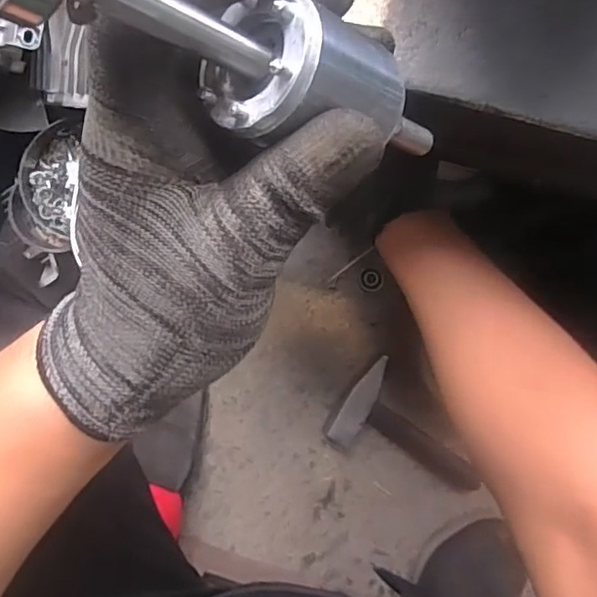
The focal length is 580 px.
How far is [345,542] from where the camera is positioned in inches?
30.99

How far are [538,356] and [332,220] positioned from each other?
412 mm

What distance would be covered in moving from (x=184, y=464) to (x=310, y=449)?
16.2 cm

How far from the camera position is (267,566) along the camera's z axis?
774 mm

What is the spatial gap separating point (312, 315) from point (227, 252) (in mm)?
592

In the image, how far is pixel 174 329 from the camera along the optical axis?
174 millimetres

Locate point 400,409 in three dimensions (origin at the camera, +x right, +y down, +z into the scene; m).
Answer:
(0.117, 0.126, 0.766)

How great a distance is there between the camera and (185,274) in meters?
0.17

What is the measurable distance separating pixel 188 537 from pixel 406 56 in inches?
25.03

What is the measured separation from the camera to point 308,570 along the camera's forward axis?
30.80 inches

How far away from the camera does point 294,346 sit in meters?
0.76

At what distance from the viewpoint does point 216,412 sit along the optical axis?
0.75 metres

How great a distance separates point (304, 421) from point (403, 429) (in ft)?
0.40

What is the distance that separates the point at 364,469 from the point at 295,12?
0.69m

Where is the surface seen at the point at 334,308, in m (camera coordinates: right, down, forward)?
(0.039, 0.005, 0.757)

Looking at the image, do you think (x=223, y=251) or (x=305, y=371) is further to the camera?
(x=305, y=371)

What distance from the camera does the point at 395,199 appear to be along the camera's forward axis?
0.72 meters

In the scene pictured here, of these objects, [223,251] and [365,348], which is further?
[365,348]

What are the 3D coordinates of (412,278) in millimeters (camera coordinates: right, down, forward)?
(82, -20, 451)

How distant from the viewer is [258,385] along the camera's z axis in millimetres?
757
